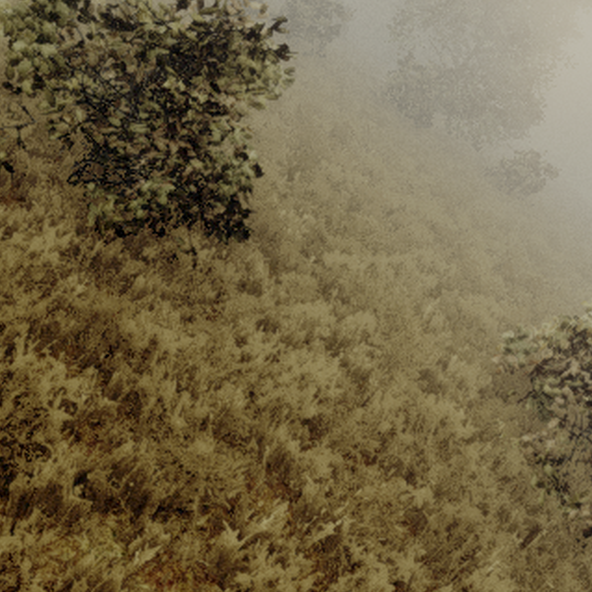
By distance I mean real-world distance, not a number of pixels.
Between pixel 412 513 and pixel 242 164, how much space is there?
344 centimetres

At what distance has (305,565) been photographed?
406cm

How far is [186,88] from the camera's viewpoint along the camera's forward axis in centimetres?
525

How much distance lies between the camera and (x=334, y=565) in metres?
4.29

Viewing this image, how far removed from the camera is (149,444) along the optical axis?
13.1 ft

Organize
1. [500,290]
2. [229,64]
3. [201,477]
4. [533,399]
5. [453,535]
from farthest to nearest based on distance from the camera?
1. [500,290]
2. [533,399]
3. [229,64]
4. [453,535]
5. [201,477]

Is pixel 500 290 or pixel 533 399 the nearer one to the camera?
pixel 533 399

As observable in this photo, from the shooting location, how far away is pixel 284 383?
16.7 feet

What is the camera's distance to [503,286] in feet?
38.3

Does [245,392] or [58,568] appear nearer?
[58,568]

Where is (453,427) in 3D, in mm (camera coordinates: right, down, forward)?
(1555, 1261, 5747)

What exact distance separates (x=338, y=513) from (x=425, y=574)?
3.14 feet

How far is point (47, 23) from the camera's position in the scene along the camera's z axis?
4.55 meters

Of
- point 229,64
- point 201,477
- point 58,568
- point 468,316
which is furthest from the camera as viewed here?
point 468,316

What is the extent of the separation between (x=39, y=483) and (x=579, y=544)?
4.84m

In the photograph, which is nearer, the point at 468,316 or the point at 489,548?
the point at 489,548

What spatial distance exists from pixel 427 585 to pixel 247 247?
3798mm

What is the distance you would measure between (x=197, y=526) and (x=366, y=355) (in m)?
3.42

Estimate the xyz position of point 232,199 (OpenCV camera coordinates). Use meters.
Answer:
(-0.56, -0.91, 5.54)

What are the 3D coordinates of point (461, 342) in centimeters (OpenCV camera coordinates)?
(224, 60, 782)

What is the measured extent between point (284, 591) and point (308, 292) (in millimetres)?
3550

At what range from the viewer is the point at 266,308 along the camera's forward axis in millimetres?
6366

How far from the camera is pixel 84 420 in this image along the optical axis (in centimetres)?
437
